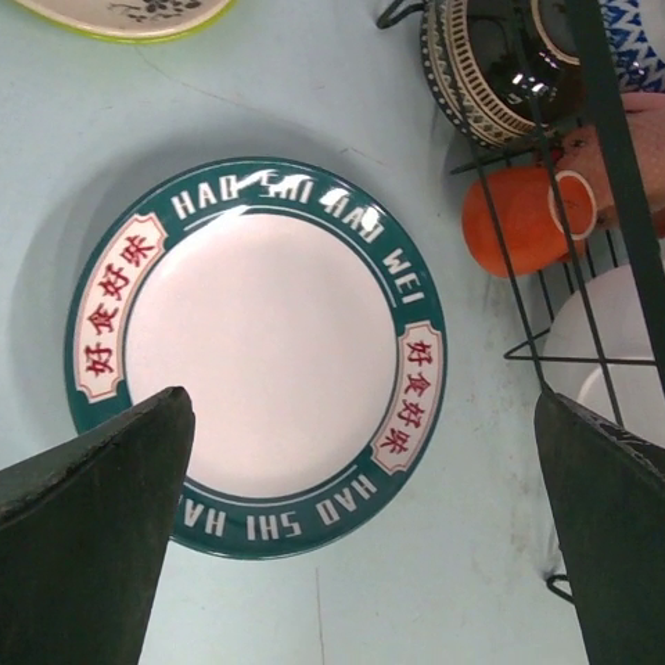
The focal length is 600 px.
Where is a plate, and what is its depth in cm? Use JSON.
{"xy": [255, 297], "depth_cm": 30.0}
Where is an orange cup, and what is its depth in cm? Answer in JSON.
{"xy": [521, 187], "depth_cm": 32.4}
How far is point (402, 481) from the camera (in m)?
0.33
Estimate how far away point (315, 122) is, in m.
0.34
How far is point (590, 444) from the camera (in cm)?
11.2
